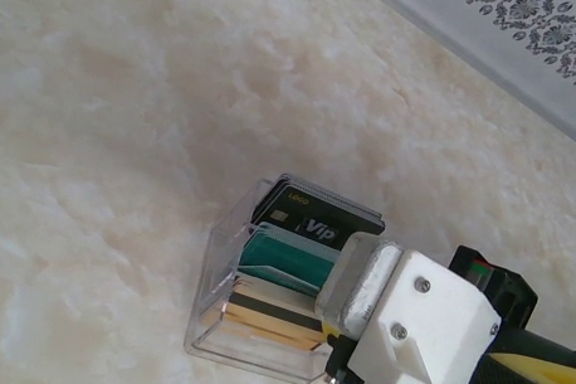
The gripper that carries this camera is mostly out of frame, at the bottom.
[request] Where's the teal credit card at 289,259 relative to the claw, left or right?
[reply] right
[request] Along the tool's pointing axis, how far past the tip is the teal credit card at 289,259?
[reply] 212 millimeters
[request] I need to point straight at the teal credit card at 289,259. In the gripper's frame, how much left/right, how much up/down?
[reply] 40 millimeters to the right, 115 millimeters down
